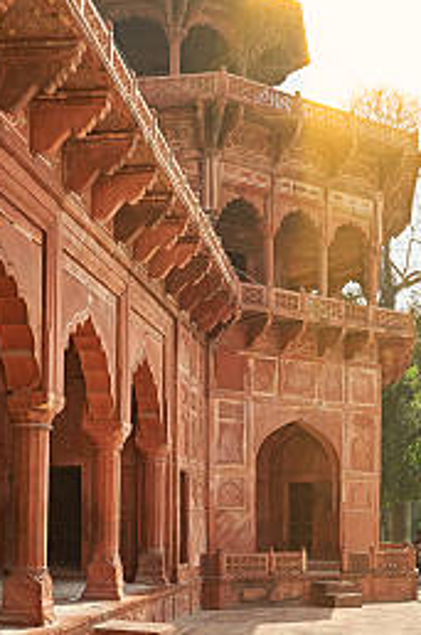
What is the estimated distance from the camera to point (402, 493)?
26909 mm

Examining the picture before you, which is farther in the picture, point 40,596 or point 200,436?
point 200,436

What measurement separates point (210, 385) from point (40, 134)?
32.6ft

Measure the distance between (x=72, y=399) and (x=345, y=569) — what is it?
666cm

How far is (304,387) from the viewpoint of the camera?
19245mm

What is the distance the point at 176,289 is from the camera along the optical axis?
14.5m

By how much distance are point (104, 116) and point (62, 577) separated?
7.33 meters

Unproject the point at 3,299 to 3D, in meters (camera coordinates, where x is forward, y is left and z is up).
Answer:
(8.29, 1.63, 0.14)

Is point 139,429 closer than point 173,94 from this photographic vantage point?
Yes

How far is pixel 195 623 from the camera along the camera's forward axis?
14.2 m

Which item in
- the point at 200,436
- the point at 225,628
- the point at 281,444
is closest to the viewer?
the point at 225,628

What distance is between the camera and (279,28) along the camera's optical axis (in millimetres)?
20918

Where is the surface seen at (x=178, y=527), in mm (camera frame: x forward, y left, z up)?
(15363, 472, -3137)

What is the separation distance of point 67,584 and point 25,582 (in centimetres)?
451

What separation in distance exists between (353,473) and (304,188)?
5.29 m

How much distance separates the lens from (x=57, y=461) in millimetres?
15268

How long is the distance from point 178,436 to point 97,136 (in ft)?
21.5

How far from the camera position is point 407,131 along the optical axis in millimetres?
20133

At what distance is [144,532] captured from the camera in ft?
46.1

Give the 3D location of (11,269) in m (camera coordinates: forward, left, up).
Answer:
(8.08, 1.53, 0.36)

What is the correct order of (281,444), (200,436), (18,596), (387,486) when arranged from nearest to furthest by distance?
(18,596) < (200,436) < (281,444) < (387,486)

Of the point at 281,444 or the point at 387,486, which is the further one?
the point at 387,486

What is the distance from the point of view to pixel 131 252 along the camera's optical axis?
1215 centimetres
